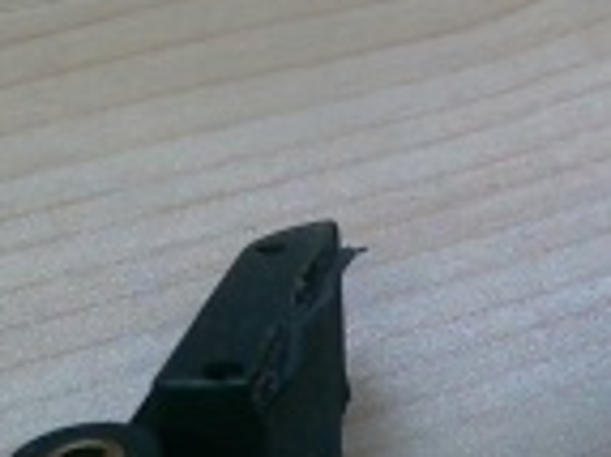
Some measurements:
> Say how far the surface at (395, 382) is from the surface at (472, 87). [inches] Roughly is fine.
2
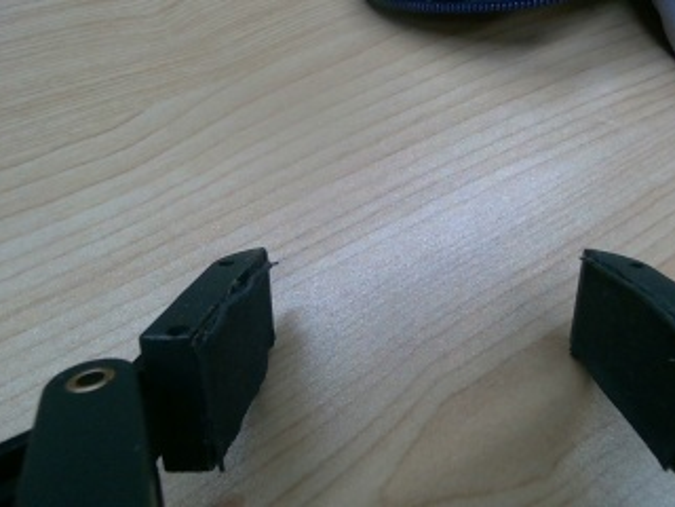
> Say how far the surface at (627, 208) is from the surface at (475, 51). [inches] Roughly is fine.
3
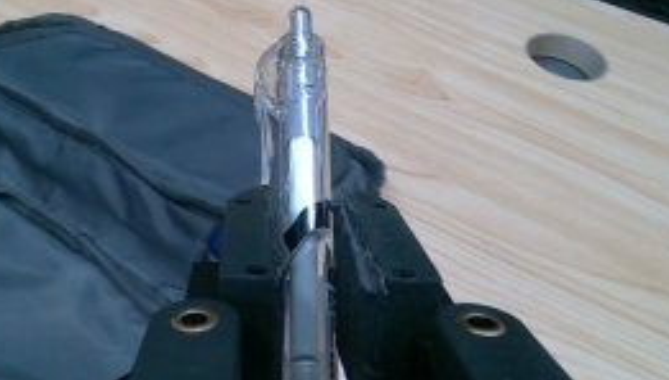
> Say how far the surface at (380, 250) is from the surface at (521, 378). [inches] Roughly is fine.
1
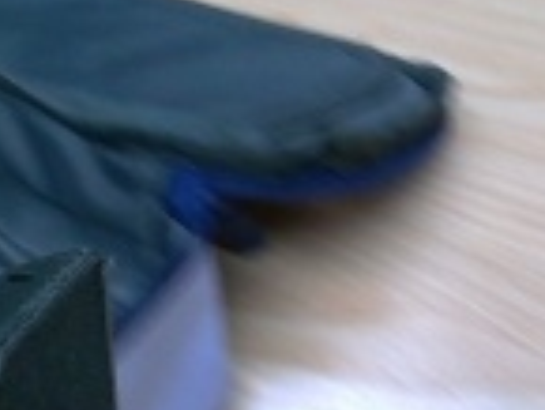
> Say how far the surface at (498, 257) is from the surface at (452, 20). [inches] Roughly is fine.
4
